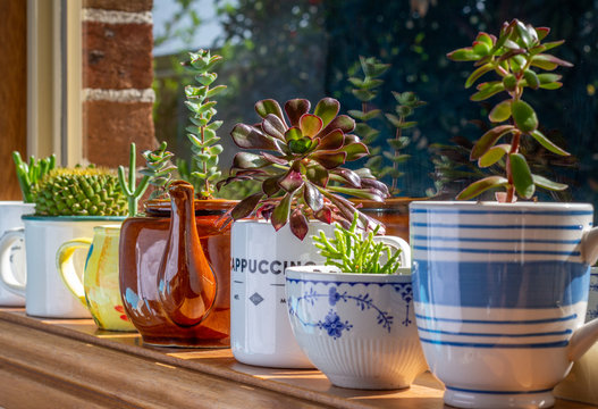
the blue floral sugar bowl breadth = 10.0 centimeters.
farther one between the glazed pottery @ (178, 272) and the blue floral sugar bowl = The glazed pottery.
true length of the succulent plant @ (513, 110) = 10.1 centimeters.
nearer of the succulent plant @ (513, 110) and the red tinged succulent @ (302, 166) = The succulent plant.
